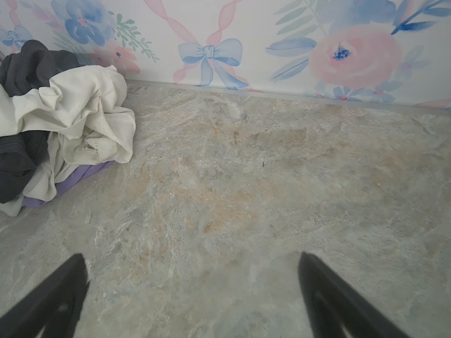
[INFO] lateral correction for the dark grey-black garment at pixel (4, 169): left
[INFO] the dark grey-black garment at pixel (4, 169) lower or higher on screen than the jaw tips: higher
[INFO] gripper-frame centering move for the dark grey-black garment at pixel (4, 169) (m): left by 0.314; down by 0.126
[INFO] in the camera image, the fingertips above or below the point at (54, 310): above
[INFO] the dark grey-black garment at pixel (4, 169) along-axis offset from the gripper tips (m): 0.256
